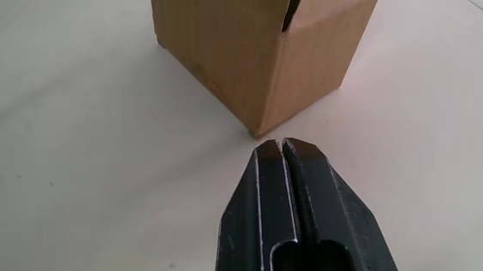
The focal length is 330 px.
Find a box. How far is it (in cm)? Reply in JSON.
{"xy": [263, 12], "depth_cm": 13.6}
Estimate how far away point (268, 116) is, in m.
0.17
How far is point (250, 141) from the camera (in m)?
0.17
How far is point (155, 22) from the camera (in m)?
0.19
